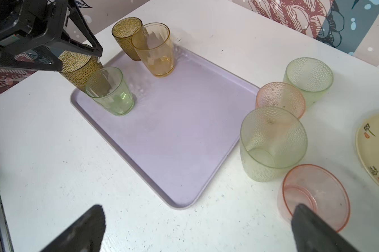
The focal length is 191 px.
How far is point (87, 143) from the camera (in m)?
0.391
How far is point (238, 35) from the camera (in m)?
0.508
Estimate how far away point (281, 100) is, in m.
0.319
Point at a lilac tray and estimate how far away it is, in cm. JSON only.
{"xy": [186, 129], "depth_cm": 37.9}
